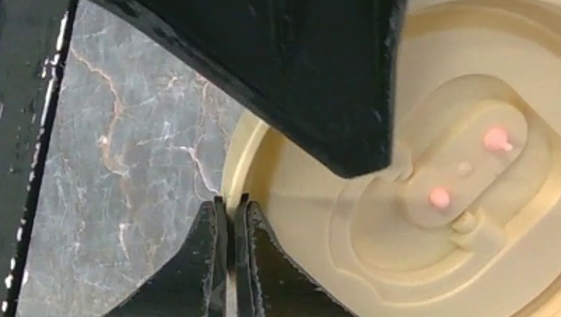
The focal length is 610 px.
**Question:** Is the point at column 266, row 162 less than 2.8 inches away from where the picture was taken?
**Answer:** No.

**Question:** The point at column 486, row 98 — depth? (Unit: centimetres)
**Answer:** I'd say 15.7 centimetres.

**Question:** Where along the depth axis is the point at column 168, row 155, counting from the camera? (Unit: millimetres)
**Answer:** It's roughly 396 millimetres from the lens.

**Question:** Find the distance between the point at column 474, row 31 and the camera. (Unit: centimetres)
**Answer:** About 14.7 centimetres.

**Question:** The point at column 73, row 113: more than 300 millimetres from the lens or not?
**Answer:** Yes.

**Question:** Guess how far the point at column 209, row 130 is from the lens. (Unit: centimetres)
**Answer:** The camera is 39.2 centimetres from the point at column 209, row 130.

